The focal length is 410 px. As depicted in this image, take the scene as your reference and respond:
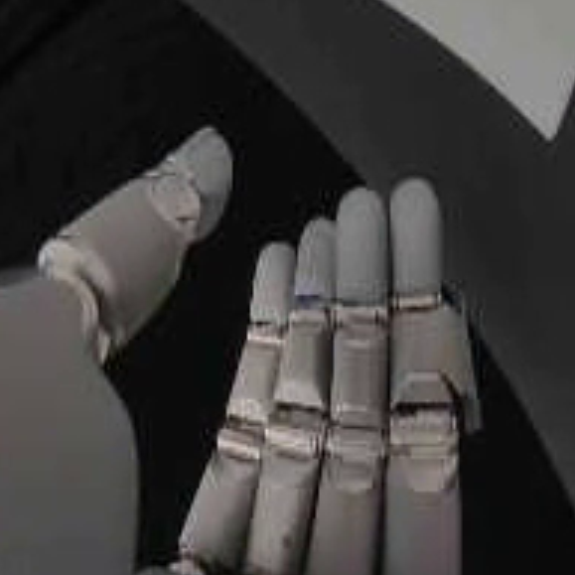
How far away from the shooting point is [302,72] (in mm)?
396

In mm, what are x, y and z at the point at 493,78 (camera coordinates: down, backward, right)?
(-89, -203, 115)

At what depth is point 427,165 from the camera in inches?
12.01

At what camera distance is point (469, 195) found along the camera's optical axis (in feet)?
0.908

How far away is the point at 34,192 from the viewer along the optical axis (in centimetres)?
103.7

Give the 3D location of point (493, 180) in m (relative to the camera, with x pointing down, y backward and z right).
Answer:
(-0.055, -0.247, 0.133)

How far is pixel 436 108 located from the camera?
0.261 metres

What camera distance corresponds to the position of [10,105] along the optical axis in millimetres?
1192

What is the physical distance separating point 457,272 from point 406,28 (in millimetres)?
169

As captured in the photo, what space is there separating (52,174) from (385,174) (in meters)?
1.058

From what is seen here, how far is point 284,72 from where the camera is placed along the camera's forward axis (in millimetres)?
430

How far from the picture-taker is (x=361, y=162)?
1.258ft

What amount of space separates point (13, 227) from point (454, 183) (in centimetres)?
115.6

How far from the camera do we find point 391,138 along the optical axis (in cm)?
32.7

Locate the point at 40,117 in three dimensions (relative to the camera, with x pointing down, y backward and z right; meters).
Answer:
(-0.491, -1.153, -0.804)
